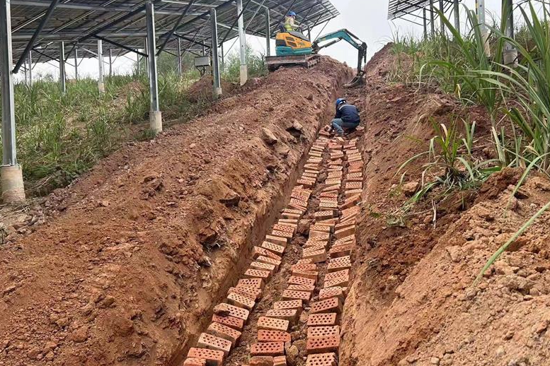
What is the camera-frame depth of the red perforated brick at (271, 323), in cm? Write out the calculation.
Edges: (257, 322), (288, 325)
Physical span parallel to the image plane ≈ 28.2 cm
Apparent span = √((288 - 257)² + (325 - 322)²) = 31 px
Focal length ≈ 430 px
Depth = focal length · physical span / apparent span = 430 · 28.2 / 31 = 391.2 cm
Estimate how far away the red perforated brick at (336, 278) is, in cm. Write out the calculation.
Edges: (324, 279), (349, 277)
Physical span parallel to the image plane ≈ 24.1 cm
Apparent span = √((349 - 324)² + (279 - 277)²) = 25 px
Depth = focal length · physical span / apparent span = 430 · 24.1 / 25 = 414.5 cm
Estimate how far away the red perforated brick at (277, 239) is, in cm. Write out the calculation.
Edges: (265, 236), (287, 242)
Physical span parallel to the image plane ≈ 27.6 cm
Apparent span = √((287 - 265)² + (242 - 236)²) = 23 px
Depth = focal length · physical span / apparent span = 430 · 27.6 / 23 = 516.0 cm
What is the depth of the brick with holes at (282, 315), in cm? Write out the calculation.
Edges: (267, 311), (297, 319)
Physical span parallel to the image plane ≈ 28.6 cm
Apparent span = √((297 - 267)² + (319 - 311)²) = 31 px
Depth = focal length · physical span / apparent span = 430 · 28.6 / 31 = 396.7 cm
